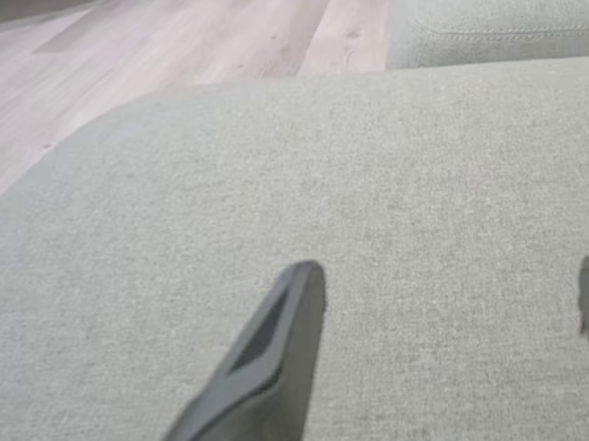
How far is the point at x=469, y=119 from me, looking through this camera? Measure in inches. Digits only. 15
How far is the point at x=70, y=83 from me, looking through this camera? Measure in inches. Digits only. 65
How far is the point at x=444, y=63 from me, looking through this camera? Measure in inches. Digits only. 26
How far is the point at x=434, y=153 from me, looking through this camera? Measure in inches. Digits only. 14
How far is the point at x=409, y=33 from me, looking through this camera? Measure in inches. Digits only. 28
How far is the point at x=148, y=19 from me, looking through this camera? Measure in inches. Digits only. 79
